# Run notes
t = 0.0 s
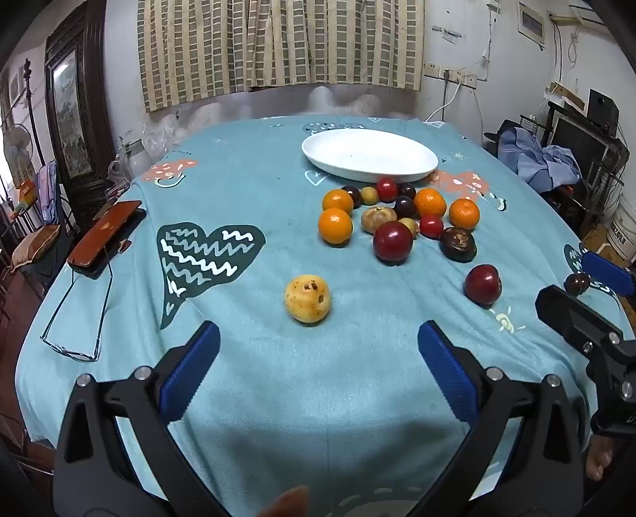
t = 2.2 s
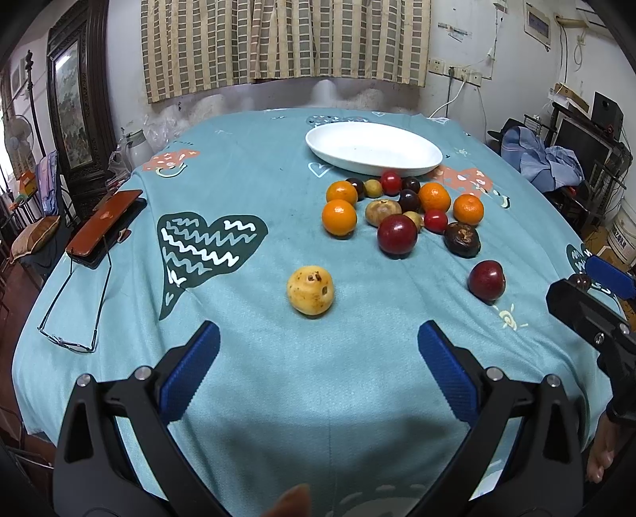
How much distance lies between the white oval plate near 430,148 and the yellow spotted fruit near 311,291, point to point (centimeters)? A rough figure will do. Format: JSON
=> {"estimate_cm": 41}
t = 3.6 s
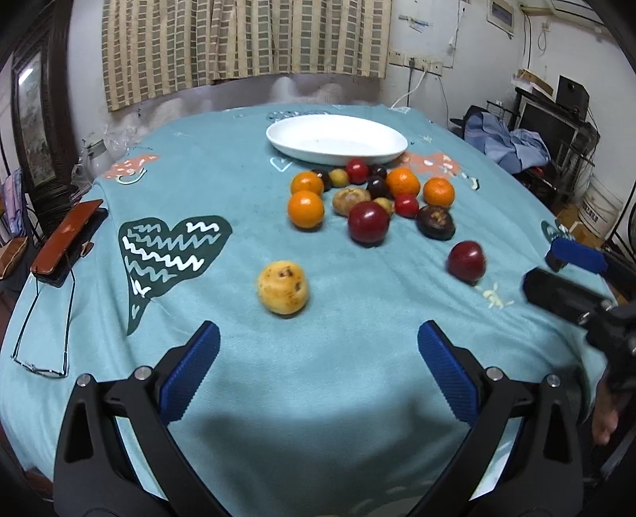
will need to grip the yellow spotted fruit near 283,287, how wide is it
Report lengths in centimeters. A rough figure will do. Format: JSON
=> {"estimate_cm": 4}
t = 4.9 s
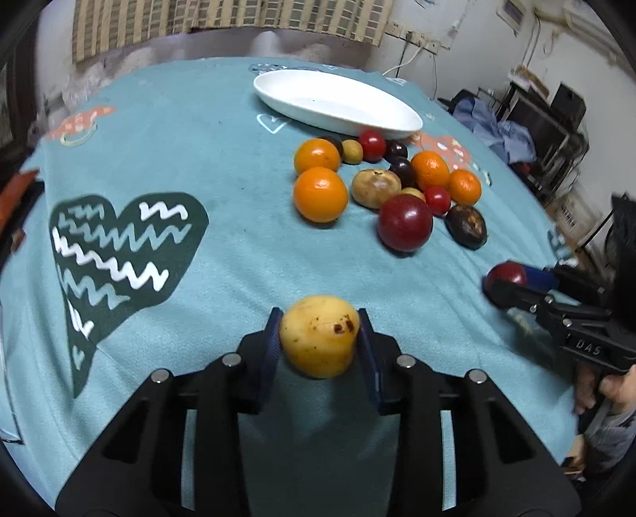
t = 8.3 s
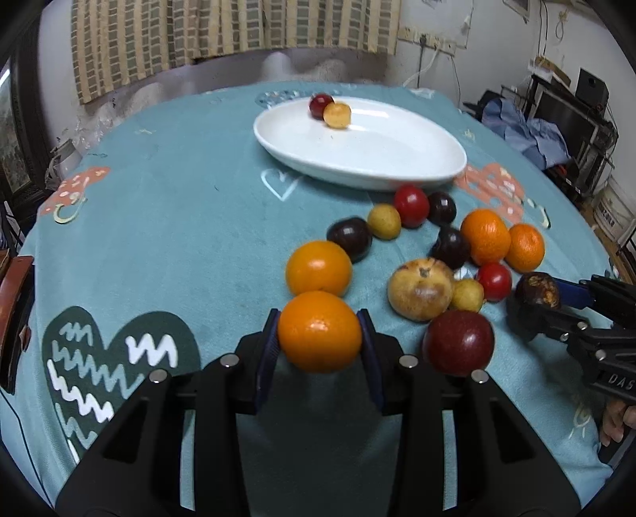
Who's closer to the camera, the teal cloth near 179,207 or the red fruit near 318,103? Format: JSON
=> {"estimate": "teal cloth"}
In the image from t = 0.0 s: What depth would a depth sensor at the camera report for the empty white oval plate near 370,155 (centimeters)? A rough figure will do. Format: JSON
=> {"estimate_cm": 46}
